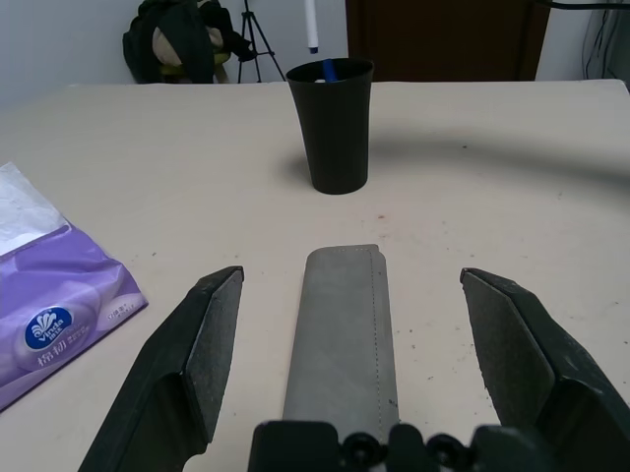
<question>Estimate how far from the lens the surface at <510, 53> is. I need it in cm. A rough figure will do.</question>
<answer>201 centimetres.</answer>
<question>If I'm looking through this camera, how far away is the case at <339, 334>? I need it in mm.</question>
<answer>221 millimetres.</answer>
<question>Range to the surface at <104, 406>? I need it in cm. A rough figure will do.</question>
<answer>23 centimetres.</answer>
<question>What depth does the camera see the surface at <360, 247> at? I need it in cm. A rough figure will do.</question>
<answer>28 centimetres.</answer>
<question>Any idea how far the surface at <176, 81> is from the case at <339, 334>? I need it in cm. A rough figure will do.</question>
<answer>175 centimetres.</answer>
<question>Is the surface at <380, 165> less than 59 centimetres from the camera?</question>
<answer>Yes.</answer>
